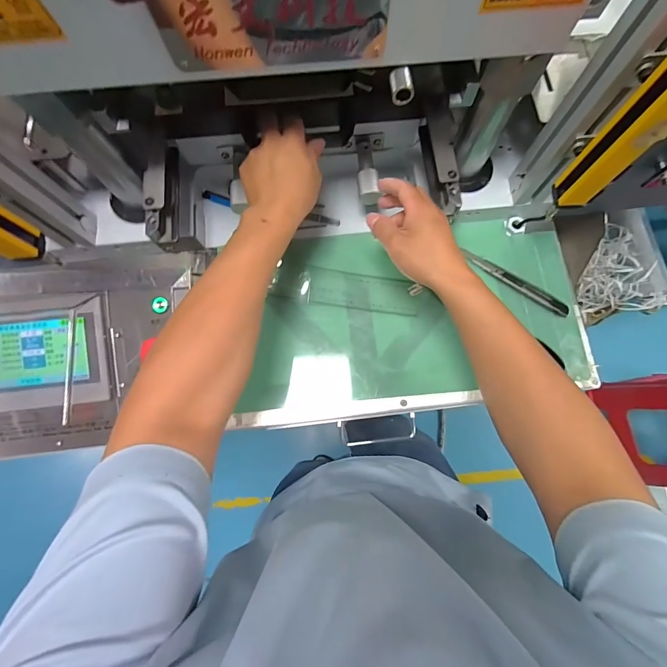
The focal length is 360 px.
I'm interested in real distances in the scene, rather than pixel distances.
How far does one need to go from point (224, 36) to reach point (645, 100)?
335 mm

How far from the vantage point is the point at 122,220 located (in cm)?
50.4

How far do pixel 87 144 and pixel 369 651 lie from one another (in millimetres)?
493

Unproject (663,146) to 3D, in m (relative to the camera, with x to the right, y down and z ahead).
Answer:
(0.460, -0.261, 0.478)

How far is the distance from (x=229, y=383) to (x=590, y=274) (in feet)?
3.672

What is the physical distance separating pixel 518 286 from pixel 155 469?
465 mm

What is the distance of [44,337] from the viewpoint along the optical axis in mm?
508

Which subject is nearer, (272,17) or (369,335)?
(272,17)

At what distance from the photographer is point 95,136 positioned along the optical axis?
0.377 metres

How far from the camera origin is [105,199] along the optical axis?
0.497m

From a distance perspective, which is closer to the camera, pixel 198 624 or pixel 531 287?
pixel 198 624

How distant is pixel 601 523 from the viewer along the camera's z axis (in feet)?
0.840

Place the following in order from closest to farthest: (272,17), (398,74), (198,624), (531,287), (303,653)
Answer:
(303,653)
(198,624)
(272,17)
(398,74)
(531,287)

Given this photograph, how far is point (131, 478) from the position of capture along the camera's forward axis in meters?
0.238

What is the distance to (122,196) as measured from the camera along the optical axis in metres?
0.470

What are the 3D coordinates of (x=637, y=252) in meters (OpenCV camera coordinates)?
(0.847, -0.225, 0.965)

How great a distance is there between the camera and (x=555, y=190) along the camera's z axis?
1.307 ft

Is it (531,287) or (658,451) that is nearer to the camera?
(531,287)

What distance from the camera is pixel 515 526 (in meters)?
0.536

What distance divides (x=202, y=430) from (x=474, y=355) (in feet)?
0.858

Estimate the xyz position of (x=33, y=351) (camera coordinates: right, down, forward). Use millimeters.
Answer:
(-406, 24, 511)

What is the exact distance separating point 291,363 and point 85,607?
30.9 centimetres

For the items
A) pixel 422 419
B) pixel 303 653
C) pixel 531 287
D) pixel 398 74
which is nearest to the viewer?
pixel 303 653
